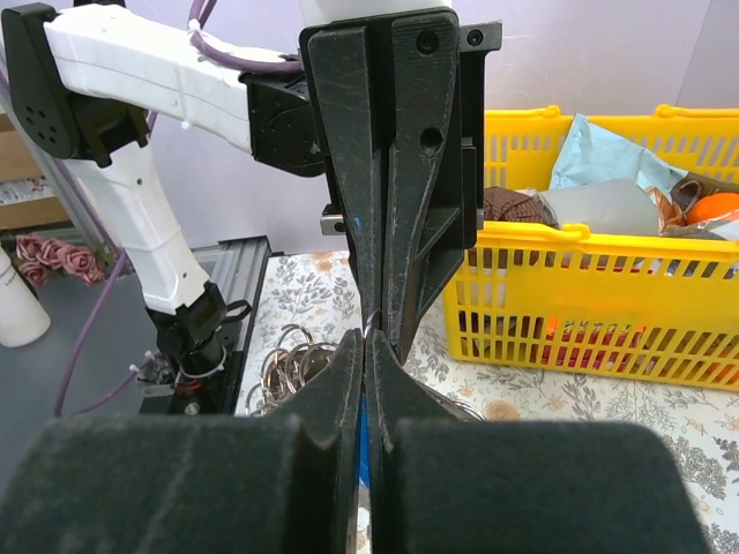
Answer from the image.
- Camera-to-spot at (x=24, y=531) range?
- 29 mm, roughly.
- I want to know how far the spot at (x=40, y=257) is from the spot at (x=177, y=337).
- My estimate is 436 mm.
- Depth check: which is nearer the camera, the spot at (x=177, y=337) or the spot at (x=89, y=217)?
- The spot at (x=177, y=337) is in front.
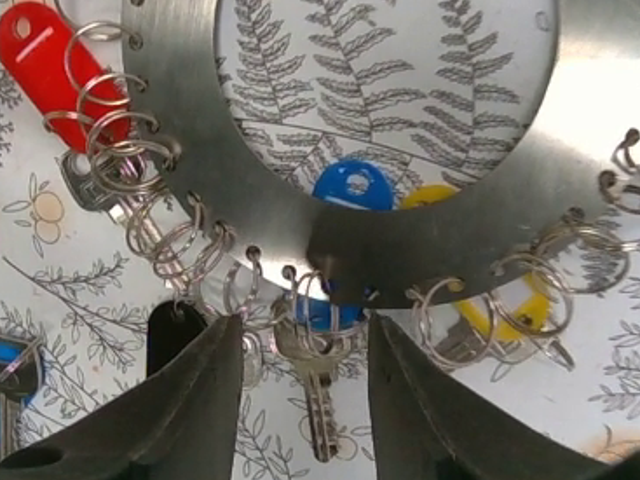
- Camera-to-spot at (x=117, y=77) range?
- 187 mm, roughly.
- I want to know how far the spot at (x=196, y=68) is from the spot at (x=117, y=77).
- My estimate is 22 mm.
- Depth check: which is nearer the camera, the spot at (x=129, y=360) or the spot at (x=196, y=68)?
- The spot at (x=196, y=68) is in front.
